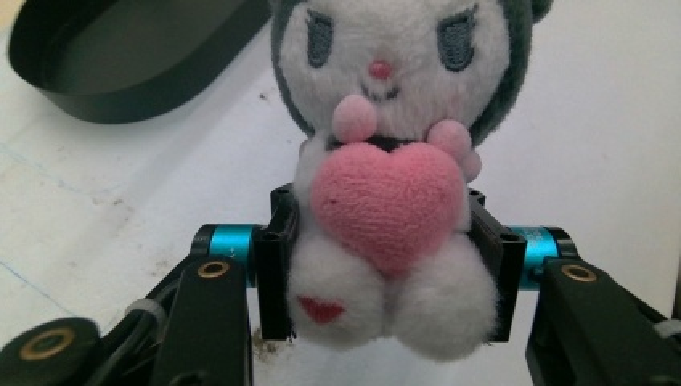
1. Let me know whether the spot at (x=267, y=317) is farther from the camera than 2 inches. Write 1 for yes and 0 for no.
1
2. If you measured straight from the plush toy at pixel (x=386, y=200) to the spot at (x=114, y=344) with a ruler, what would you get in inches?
2.0 inches
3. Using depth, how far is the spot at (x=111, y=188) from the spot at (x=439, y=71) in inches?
8.9 inches
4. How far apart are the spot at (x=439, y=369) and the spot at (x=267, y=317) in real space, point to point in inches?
4.7 inches
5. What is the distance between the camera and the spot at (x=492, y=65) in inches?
2.4 inches
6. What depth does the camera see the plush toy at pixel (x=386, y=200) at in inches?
2.2 inches
